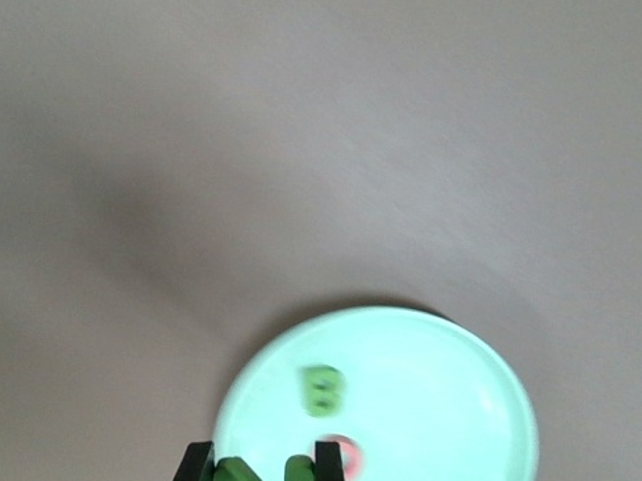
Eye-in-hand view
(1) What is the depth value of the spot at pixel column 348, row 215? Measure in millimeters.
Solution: 328 mm
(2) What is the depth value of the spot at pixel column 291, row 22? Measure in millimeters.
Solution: 309 mm
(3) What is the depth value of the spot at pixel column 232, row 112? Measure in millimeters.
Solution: 315 mm
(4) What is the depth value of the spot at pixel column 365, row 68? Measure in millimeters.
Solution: 315 mm
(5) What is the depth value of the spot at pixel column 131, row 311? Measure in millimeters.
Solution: 330 mm
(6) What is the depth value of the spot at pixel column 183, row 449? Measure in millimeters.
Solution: 346 mm
